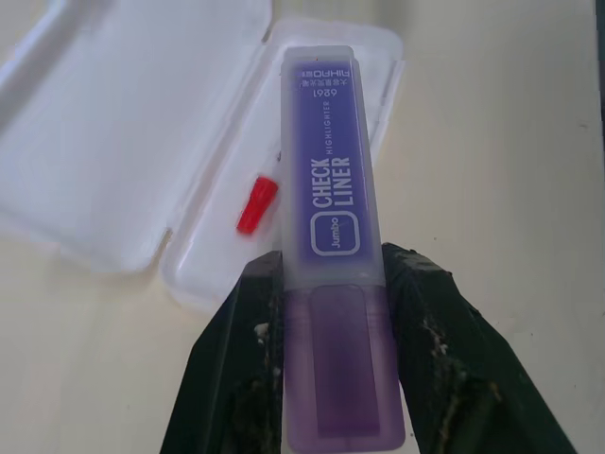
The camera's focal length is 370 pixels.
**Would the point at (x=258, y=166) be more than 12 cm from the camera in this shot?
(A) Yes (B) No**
(A)

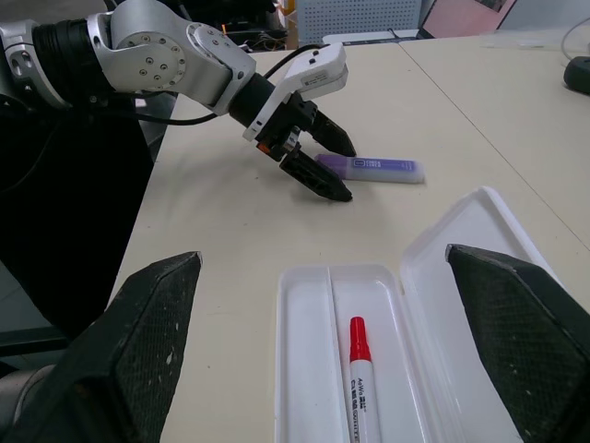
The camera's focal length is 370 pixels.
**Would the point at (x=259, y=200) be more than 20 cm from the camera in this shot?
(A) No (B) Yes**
(B)

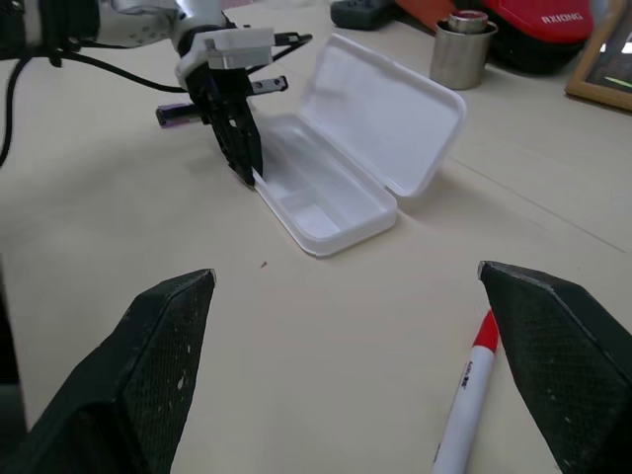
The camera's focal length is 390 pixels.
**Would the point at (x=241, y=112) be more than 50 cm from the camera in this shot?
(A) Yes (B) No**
(B)

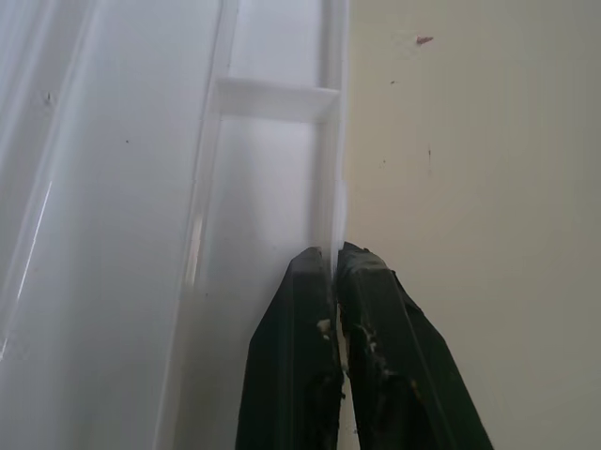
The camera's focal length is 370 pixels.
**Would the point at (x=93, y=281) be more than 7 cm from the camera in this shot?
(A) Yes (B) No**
(A)

